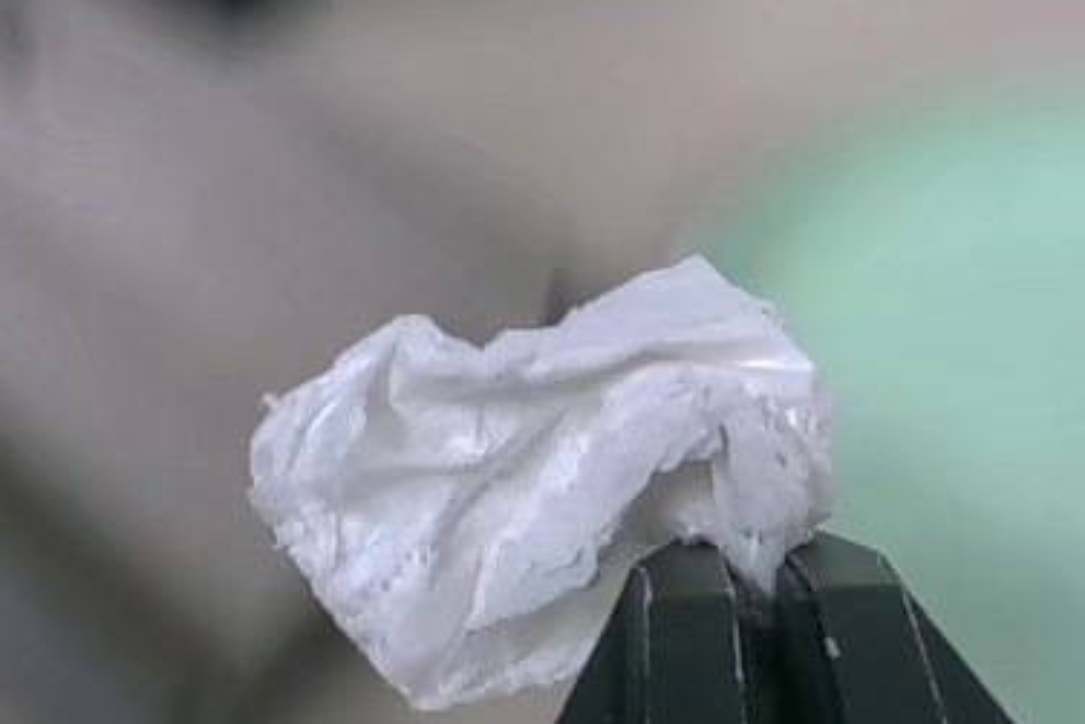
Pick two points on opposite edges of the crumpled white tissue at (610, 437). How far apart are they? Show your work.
True size ≈ 5.1 cm
Edge pixels: (307, 579), (801, 349)
Size in the image = √((801 − 307)² + (579 − 349)²) = 545 px
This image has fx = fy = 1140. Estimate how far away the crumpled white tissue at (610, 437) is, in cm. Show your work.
Distance = focal length × true size / size in the image = 1140 × 5.1 / 545 = 10.7 cm
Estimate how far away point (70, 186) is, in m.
0.232
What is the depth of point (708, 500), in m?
0.099
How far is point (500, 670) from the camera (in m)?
0.105
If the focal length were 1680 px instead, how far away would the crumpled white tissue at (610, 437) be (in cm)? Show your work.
Distance = focal length × true size / size in the image = 1680 × 5.1 / 545 = 15.7 cm
